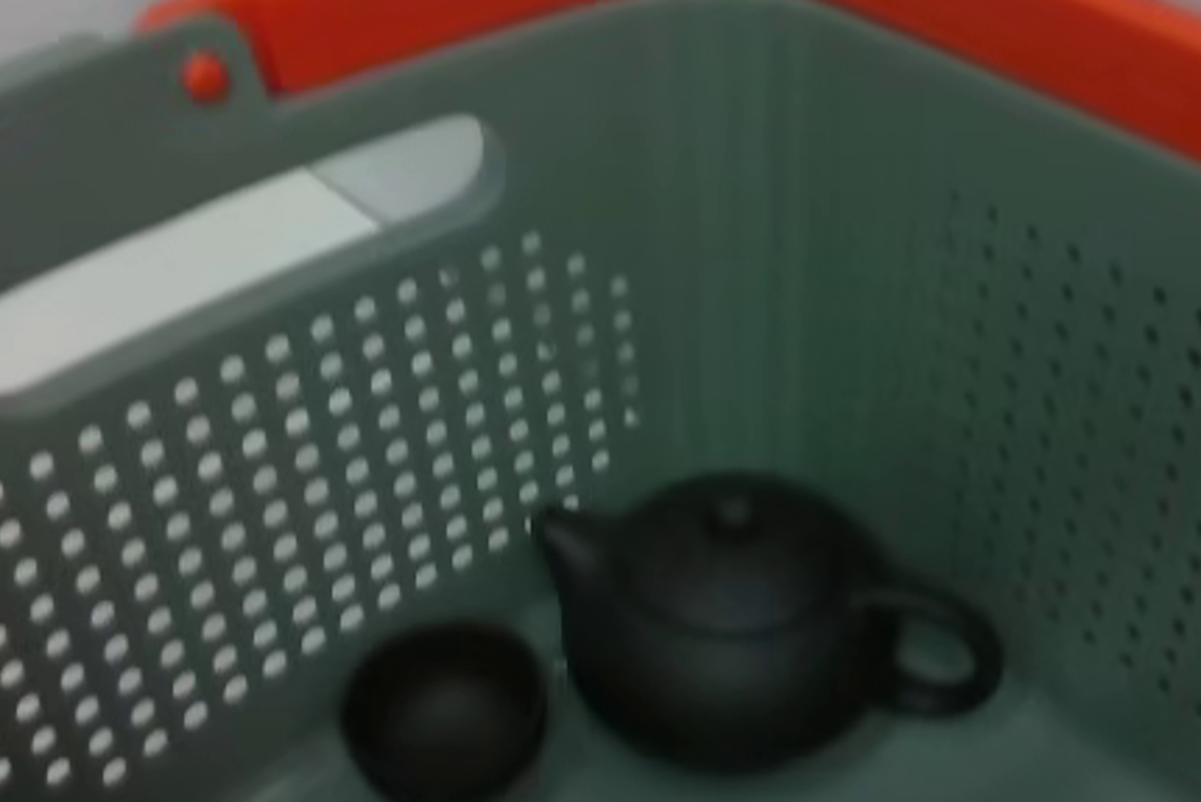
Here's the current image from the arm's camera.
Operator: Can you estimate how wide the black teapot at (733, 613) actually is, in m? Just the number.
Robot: 0.085
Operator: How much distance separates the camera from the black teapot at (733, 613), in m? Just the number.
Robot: 0.400
